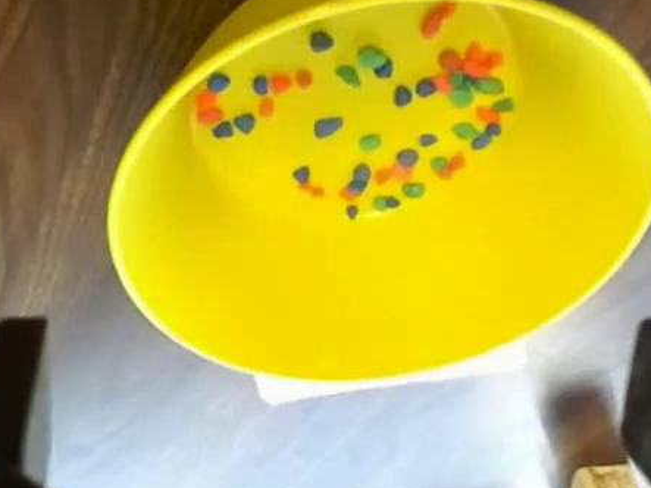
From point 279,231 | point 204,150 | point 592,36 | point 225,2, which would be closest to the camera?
point 592,36

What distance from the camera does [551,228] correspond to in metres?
0.401

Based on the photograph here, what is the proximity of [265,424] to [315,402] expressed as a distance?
3.0cm

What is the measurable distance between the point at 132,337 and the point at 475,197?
164 millimetres

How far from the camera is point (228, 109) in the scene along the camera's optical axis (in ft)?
1.284

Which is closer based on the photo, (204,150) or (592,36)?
(592,36)

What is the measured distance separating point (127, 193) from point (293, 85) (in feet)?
0.281

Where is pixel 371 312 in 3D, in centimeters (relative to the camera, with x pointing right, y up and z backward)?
(1.6, -2.6, -42.7)

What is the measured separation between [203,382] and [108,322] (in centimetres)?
6.5

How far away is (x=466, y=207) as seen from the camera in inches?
16.88

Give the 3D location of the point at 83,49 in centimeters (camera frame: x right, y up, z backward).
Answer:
(-8.4, 6.8, -36.5)

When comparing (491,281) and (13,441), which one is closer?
(13,441)

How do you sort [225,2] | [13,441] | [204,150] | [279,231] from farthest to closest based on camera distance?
[279,231] → [204,150] → [225,2] → [13,441]

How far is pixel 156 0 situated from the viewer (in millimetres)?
356

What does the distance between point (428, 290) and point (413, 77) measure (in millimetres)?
84

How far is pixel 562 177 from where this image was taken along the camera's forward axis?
1.300 ft

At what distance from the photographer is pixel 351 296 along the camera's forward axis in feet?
1.407

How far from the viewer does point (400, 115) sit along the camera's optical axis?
40.7 centimetres

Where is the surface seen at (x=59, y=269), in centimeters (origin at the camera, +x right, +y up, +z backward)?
(-11.2, -1.1, -44.3)

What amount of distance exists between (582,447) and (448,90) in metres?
0.277

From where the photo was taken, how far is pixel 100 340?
0.481m

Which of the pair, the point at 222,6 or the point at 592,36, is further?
the point at 222,6

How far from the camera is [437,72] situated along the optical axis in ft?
1.294
